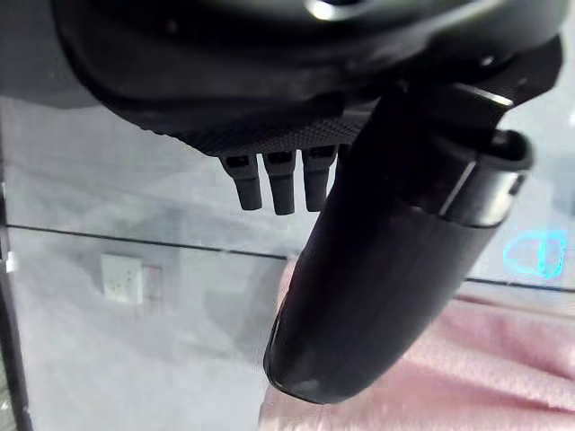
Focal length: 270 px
Prompt: How much distance lies between the spot at [84, 342] and the spot at [179, 173], point to point? (Unit: centimeters)
Response: 44.2 cm

Prompt: What distance is the spot at [179, 173] from the camera at? (Unit: centimeters)
Response: 44.7 cm

Prompt: From the camera, how far is the spot at [134, 302]? (Unit: centimeters)
Response: 51.9 cm

Prompt: Depth-wise, the spot at [148, 294] or the spot at [255, 127]: which comes first?
Response: The spot at [255, 127]

Prompt: Could you estimate how far the spot at [216, 360] is from the camera? (Unit: centimeters)
Response: 47.3 cm

Prompt: How far from the camera would you say the spot at [43, 127] is? (Unit: centimeters)
Response: 51.7 cm

Prompt: Depth estimate for the spot at [84, 342], please. (Unit: centimeters)
Response: 57.8 cm

